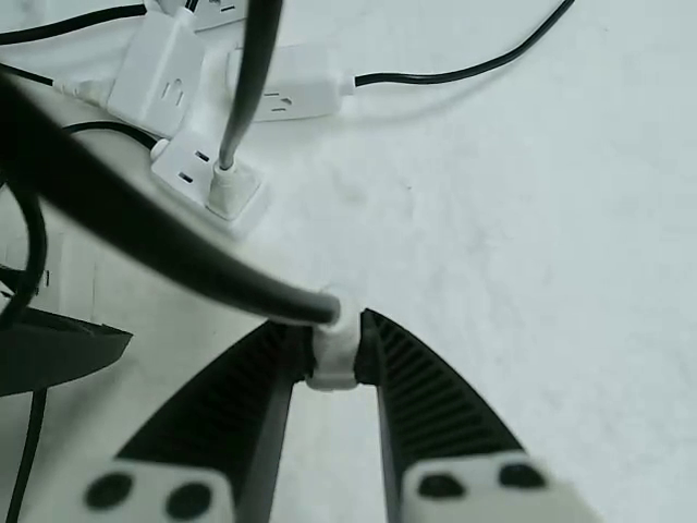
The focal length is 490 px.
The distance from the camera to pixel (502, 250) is 22 cm.
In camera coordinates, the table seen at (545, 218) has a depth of 23 cm.
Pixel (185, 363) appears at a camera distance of 22 cm.
